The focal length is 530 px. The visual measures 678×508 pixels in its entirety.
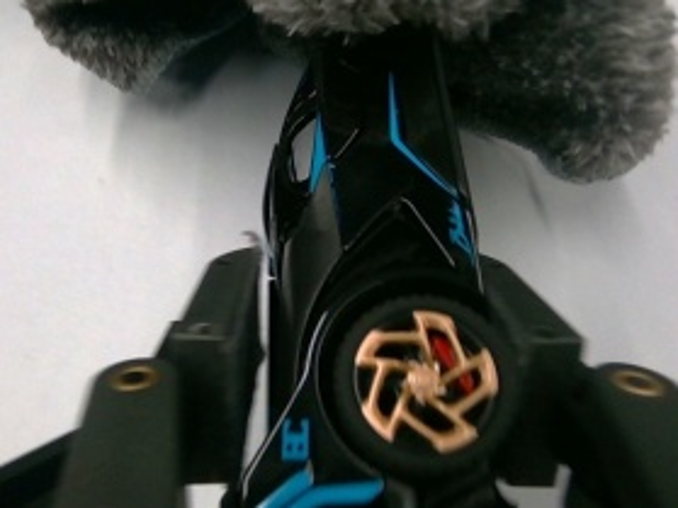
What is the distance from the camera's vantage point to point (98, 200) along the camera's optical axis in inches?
6.24

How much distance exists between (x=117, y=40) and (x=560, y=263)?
0.14 m

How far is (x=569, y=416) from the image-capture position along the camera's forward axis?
0.215 feet

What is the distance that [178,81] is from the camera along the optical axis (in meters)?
0.18

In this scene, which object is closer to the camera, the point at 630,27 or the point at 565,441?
the point at 565,441

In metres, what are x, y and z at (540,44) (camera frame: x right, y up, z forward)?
(0.042, 0.044, 0.113)

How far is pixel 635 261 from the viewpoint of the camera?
0.15 m

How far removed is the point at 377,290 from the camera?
6.8 centimetres

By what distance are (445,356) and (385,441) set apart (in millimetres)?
12

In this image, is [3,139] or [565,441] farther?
[3,139]

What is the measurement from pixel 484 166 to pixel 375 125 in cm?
9.0

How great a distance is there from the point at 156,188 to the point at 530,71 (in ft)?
0.36

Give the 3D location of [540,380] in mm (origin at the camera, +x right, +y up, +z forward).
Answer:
(25, -16, 68)

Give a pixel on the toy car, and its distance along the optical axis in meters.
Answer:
(382, 239), 0.073 meters

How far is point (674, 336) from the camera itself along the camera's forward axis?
0.447 ft

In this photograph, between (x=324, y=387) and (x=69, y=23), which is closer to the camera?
(x=324, y=387)

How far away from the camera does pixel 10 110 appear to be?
0.584ft

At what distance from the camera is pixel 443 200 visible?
0.07 m
